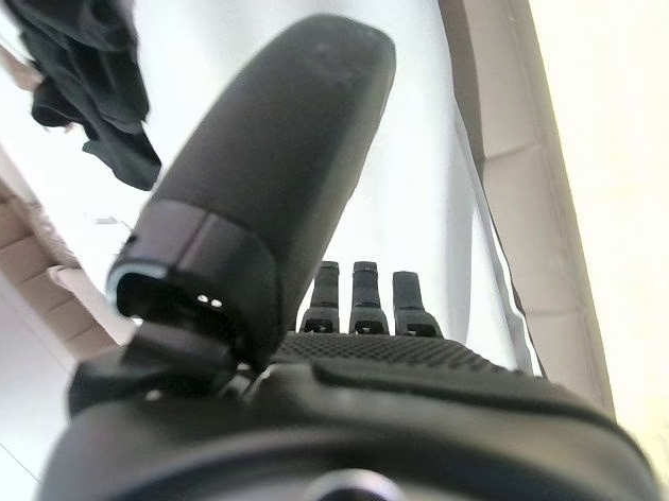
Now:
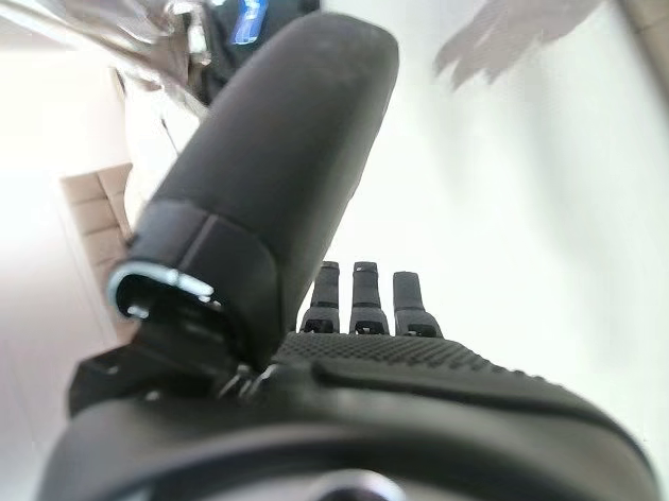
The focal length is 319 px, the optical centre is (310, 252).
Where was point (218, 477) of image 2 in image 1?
on the gripper
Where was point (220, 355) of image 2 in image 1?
on the gripper
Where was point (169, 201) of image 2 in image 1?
on the gripper
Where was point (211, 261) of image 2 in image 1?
on the gripper
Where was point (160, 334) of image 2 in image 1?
on the gripper
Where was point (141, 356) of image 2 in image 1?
on the gripper
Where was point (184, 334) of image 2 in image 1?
on the gripper
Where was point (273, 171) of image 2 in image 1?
on the gripper
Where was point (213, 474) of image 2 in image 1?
on the gripper
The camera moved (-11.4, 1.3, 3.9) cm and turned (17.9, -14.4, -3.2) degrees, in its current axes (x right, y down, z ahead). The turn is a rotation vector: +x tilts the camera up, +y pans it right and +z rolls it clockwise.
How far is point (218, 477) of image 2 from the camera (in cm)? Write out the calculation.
Same point in image 1: it moves with the camera, so can't triangulate
Depth by eye ≈ 4.0 cm
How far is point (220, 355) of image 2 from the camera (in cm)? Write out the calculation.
Same point in image 1: it moves with the camera, so can't triangulate
Depth by eye ≈ 4.9 cm
